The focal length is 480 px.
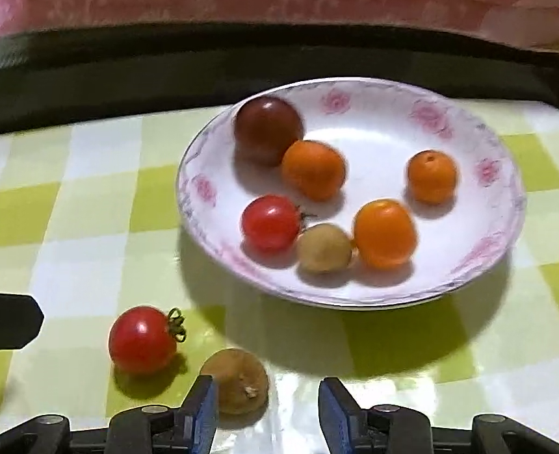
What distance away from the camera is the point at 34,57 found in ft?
1.118

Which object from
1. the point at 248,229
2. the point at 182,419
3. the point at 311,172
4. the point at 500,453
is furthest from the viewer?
the point at 311,172

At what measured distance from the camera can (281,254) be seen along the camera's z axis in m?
0.242

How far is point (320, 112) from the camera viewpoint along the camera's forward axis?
0.316 meters

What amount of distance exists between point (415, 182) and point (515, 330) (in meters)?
0.096

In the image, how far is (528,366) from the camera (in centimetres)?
19.7

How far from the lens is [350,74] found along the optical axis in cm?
34.0

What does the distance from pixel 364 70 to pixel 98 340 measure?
10.09 inches

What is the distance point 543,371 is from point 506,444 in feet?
0.482

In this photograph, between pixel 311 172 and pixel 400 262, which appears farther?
pixel 311 172

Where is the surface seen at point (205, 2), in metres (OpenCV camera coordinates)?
(-0.051, -0.161, 0.316)

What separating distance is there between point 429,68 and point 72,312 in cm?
29.1

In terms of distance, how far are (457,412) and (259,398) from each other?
0.086 metres

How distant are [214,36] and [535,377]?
29.9cm

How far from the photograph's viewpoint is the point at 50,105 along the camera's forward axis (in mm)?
350

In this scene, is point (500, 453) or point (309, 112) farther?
point (309, 112)

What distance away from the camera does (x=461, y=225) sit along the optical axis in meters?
0.246

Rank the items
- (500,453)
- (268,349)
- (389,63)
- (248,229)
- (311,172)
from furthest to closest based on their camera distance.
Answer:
(389,63), (311,172), (248,229), (268,349), (500,453)

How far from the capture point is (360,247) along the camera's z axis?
0.226 meters

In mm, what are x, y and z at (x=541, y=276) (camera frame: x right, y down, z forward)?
(141, 24, 233)

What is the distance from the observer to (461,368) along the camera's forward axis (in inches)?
7.91

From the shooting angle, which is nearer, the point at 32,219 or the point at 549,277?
the point at 549,277

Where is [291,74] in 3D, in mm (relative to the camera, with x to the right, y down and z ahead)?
(9, -112, 341)
